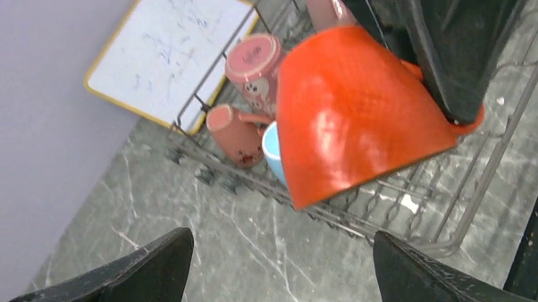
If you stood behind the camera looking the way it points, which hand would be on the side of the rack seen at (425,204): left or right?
right
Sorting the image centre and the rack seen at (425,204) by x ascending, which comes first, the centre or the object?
the centre
